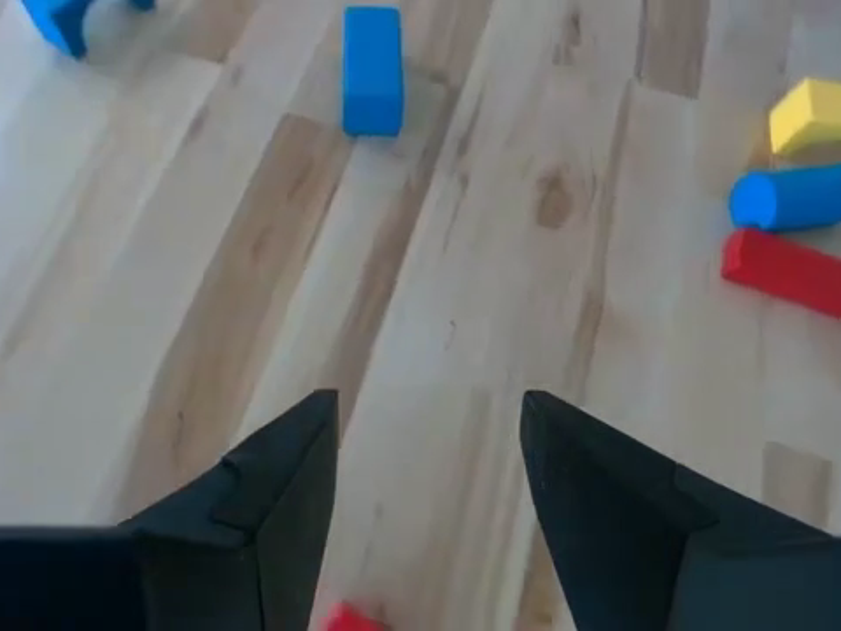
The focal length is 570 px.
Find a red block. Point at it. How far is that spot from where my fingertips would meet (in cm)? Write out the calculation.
Where the fingertips would meet: at (440, 420), depth ~ 11.0 cm
Red block: at (775, 265), depth ~ 27.7 cm
Ahead = object depth - fingertip depth = 27.7 - 11.0 = 16.7 cm
Right of the fingertips ~ 18.1 cm
Down from the fingertips ~ -4.6 cm
Distance = sqrt(ahead**2 + right**2 + down**2) = sqrt(16.7**2 + 18.1**2 + (-4.6)**2) = 25.1 cm
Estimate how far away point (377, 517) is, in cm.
23.7
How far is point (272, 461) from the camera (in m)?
0.074
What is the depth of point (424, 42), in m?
0.333
